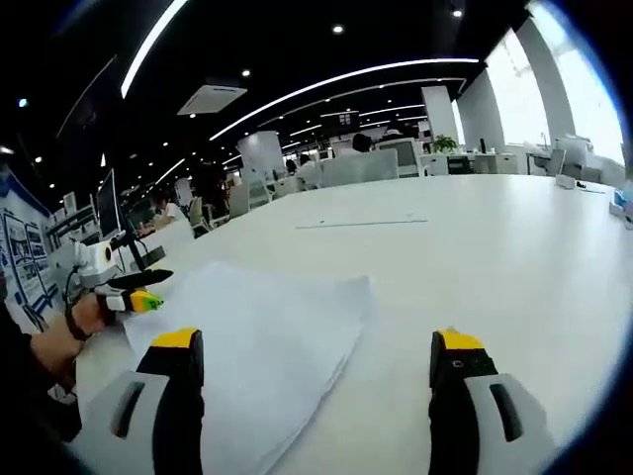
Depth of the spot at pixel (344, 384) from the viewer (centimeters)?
Looks like 12.1 cm.
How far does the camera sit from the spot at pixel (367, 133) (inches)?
219.8 in or so.
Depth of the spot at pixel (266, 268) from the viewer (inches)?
I'd estimate 13.2 in.
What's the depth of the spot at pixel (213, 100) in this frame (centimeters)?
Approximately 254.7 cm.
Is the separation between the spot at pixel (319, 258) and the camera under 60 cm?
Yes
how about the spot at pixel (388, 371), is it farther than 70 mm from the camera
Yes
